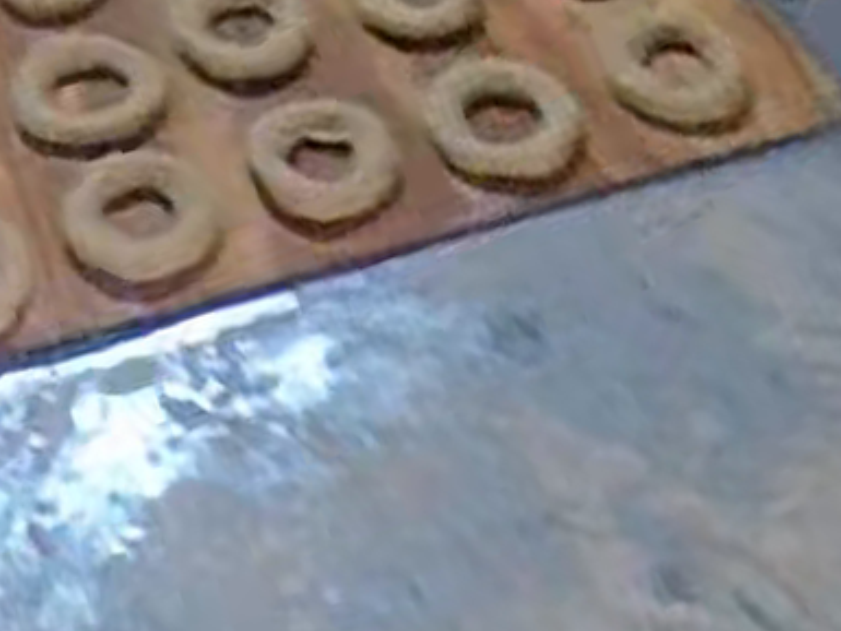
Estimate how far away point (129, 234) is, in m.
0.730
